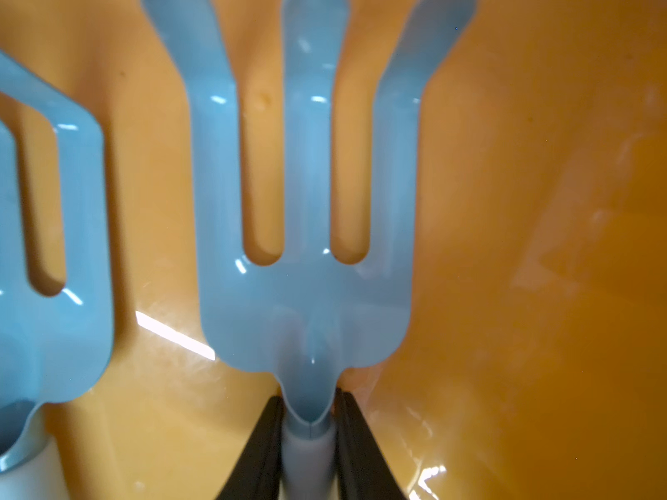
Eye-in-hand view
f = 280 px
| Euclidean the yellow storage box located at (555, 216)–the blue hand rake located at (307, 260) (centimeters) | 8.1 |
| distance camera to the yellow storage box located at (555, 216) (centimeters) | 9.5 |
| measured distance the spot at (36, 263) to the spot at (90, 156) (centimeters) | 3.6 |
